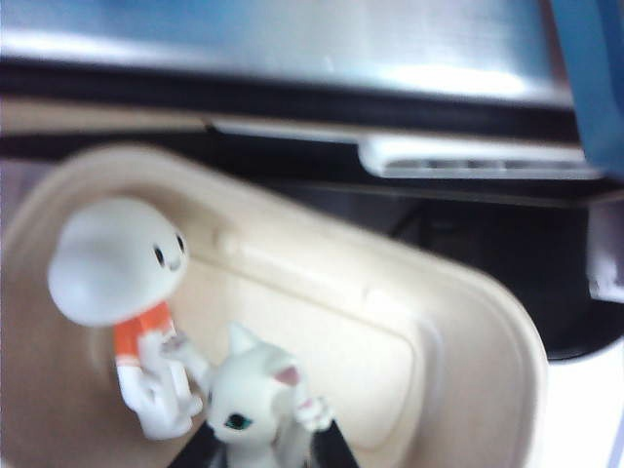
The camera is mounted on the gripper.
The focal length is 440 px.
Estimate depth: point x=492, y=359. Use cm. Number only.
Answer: 16.4
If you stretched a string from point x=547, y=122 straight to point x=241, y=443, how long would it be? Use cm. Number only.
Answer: 9.7
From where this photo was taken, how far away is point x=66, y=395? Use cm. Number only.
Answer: 16.4
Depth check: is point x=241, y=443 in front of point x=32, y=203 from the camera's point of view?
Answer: yes
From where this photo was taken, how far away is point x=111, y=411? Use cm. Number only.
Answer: 17.2
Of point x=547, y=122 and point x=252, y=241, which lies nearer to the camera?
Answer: point x=547, y=122
